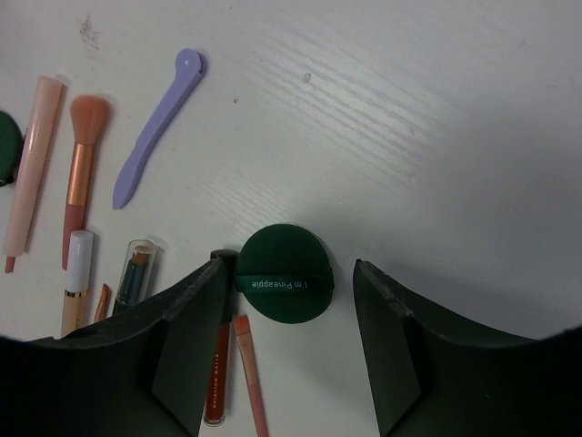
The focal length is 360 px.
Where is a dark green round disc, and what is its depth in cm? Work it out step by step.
Location: (284, 269)
Endpoints: (238, 263), (333, 283)
Size in the image = √((333 - 238)² + (283 - 263)²) = 97 px
Real size ≈ 4.9 cm
Distance = focal length × real size / size in the image = 360 × 4.9 / 97 = 18.2 cm
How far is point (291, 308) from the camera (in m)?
0.18
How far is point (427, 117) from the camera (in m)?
0.15
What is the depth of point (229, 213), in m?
0.19
